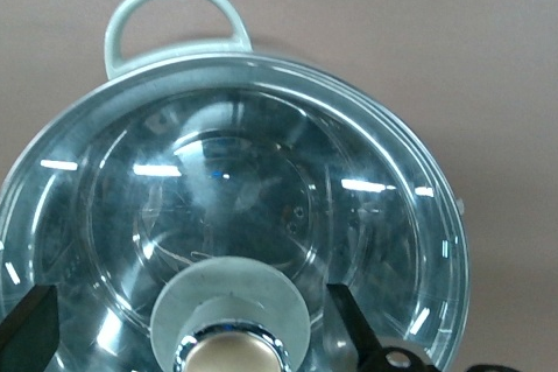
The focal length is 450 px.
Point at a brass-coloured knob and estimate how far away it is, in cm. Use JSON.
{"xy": [231, 367], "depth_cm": 16.6}
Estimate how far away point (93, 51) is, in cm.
33.7
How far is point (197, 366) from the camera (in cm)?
16.5
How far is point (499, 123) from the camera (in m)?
0.349
